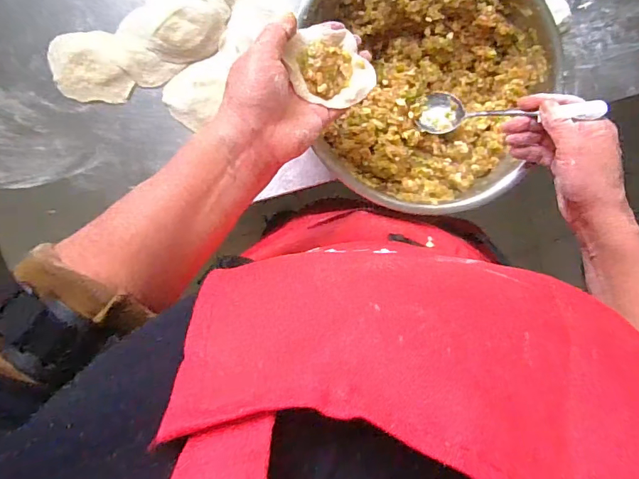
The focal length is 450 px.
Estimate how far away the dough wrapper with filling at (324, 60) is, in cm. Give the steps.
Opposite edges: (285, 66), (373, 66)
Physical size parallel to the image plane ≈ 7.1 cm
Size in pixels = 373 - 285 = 88 px
Depth = focal length * physical size / size in pixels = 450 * 7.1 / 88 = 36.3 cm
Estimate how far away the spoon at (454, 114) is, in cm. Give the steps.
Opposite edges: (417, 114), (606, 114)
Physical size parallel to the image plane ≈ 17.3 cm
Size in pixels = 606 - 417 = 189 px
Depth = focal length * physical size / size in pixels = 450 * 17.3 / 189 = 41.2 cm
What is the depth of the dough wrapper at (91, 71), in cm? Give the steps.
Opposite edges: (52, 79), (134, 80)
Physical size parallel to the image plane ≈ 8.2 cm
Size in pixels = sqrt((134 - 52)^2 + (80 - 79)^2) = 82 px
Depth = focal length * physical size / size in pixels = 450 * 8.2 / 82 = 45.0 cm
